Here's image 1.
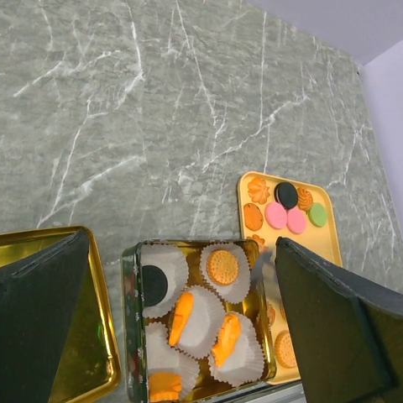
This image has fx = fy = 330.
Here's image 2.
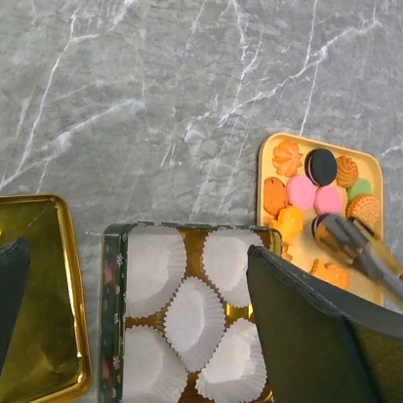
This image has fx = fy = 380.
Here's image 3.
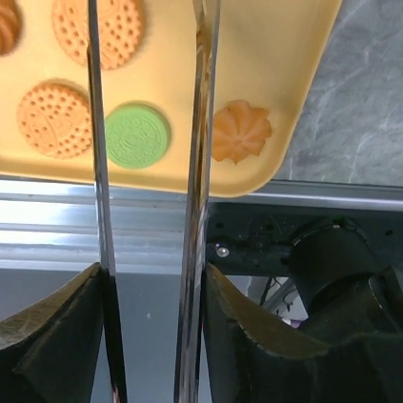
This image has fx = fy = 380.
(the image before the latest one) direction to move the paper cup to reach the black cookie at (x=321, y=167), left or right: right
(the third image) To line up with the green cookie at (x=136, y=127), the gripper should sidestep left.
